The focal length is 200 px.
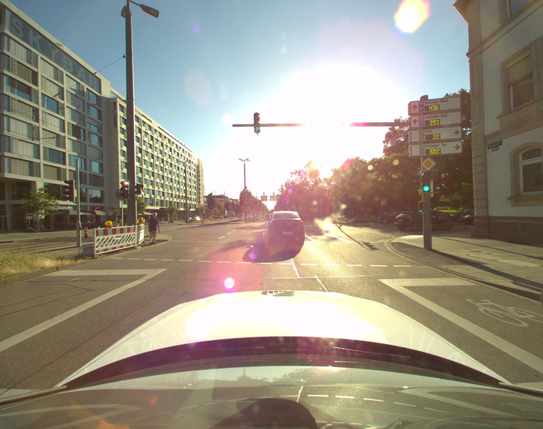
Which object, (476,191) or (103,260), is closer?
(103,260)

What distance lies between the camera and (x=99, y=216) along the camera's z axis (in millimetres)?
46724

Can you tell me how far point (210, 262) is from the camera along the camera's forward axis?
266 inches

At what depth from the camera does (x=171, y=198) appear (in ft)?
246

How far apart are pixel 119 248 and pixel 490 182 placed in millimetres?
17101

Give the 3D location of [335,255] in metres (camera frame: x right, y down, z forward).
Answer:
(2.24, 1.57, 7.57)

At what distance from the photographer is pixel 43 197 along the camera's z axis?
3196 cm

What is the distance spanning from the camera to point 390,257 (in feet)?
23.5

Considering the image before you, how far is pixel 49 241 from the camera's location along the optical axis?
13.8 meters

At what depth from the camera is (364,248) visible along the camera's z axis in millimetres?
8985

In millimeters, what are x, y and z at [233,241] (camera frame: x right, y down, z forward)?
(-2437, 1614, 11754)

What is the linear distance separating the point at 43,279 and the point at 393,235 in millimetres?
15801

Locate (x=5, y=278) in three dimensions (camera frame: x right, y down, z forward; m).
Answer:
(-6.38, 1.52, 4.80)

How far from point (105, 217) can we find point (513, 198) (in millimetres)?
64812

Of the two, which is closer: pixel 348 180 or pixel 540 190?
pixel 540 190

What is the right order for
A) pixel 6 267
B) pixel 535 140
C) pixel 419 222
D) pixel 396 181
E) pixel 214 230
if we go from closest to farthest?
pixel 6 267 → pixel 535 140 → pixel 419 222 → pixel 214 230 → pixel 396 181

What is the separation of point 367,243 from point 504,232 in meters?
5.76

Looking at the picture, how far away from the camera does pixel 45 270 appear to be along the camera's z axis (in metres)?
5.61

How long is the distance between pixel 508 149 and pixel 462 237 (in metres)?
4.29

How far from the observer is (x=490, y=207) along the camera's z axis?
9647mm

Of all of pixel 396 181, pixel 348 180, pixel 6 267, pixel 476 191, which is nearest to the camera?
pixel 6 267

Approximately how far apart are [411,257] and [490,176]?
6.85 meters

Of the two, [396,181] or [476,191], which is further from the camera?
[396,181]
